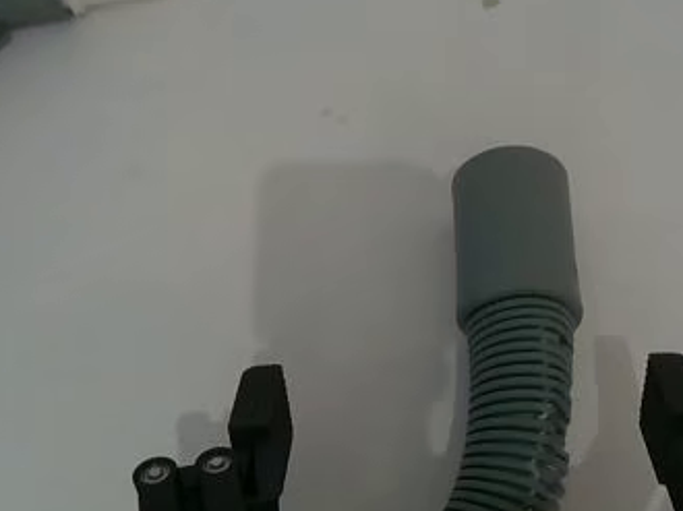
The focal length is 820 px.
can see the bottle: nope
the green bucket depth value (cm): green bucket not visible
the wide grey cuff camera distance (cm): 15
